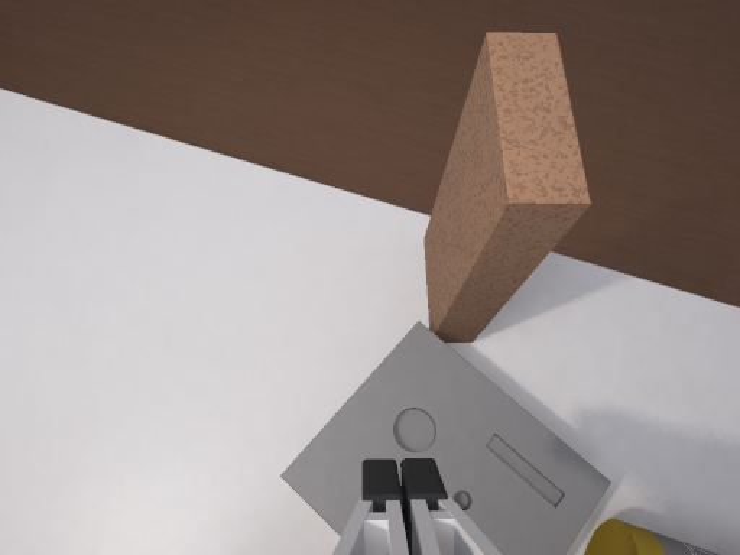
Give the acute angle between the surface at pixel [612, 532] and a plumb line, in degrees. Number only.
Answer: 0
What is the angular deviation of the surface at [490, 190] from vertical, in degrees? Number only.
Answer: 0
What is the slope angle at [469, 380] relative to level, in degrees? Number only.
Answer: 0
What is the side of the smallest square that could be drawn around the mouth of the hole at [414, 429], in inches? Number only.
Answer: 1
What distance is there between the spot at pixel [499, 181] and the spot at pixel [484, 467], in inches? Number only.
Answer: 7
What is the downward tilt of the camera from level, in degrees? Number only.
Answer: 68
